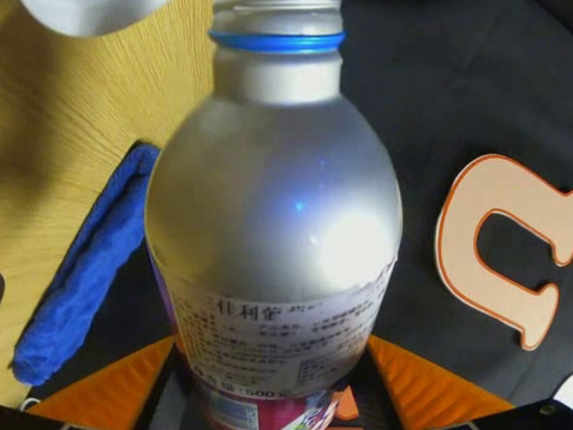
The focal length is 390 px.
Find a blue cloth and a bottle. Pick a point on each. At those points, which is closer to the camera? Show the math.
Blue cloth: pixel (109, 237), depth ~ 31.9 cm
Bottle: pixel (275, 192), depth ~ 7.0 cm
Depths: 7.0 < 31.9
Closer to the camera: bottle
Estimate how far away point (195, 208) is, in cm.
7.4
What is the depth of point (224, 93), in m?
0.080
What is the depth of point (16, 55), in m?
0.135
